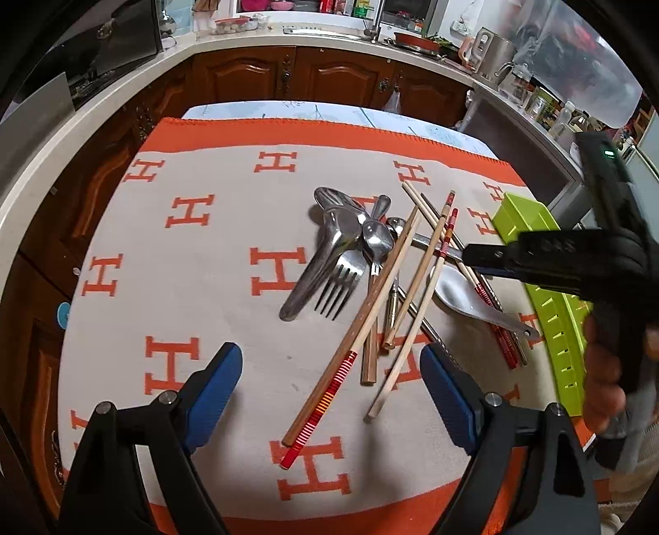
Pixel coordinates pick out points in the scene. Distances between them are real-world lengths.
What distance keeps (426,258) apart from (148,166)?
1.130 ft

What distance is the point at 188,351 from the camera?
0.510ft

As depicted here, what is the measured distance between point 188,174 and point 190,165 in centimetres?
1.9

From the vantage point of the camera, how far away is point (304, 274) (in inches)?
7.39

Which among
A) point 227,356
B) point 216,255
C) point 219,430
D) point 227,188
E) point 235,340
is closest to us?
point 227,356

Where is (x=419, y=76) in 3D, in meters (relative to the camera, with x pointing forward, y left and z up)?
(0.706, -0.356, 0.792)

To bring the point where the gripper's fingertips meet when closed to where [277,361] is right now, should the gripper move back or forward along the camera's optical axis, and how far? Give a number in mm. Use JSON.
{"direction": "forward", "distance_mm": 34}

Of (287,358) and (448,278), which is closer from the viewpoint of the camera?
(287,358)

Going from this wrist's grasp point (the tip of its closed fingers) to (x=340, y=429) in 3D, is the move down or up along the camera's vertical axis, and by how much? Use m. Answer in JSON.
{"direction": "down", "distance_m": 0.064}

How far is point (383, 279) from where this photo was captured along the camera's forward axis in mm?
197

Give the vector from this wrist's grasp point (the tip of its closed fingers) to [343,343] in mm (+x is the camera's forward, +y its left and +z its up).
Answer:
(40, -11, -9)

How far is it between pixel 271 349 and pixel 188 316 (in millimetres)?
68

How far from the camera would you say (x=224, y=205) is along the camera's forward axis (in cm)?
22.7

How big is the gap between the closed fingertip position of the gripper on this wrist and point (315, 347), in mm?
46

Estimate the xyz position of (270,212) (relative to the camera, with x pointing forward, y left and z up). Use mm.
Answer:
(231, 54, 63)

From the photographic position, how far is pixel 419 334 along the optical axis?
192 millimetres

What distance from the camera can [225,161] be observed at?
263 mm

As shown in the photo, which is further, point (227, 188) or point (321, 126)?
point (321, 126)

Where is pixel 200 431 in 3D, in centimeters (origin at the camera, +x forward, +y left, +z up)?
(6.8, 4.4, -5.3)

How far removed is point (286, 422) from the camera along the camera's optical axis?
5.68 inches

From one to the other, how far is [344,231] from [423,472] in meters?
0.20

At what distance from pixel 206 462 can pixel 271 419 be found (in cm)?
5.7

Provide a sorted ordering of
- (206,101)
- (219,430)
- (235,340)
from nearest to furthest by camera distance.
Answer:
(219,430), (235,340), (206,101)

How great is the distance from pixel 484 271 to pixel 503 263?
23mm

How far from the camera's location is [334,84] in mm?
731

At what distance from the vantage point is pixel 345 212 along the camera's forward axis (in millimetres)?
214

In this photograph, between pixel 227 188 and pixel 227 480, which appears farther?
pixel 227 188
